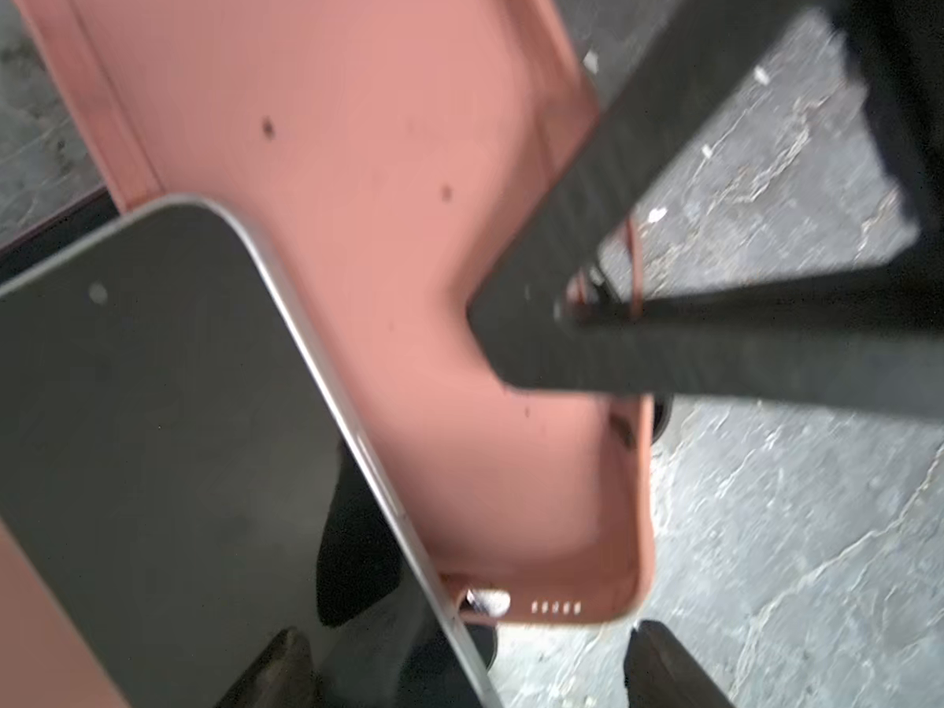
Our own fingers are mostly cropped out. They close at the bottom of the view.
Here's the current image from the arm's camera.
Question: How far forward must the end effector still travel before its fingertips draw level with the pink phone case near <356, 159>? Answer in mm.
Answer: Approx. 26 millimeters.

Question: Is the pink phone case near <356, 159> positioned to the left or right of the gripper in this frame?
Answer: Left, I think.

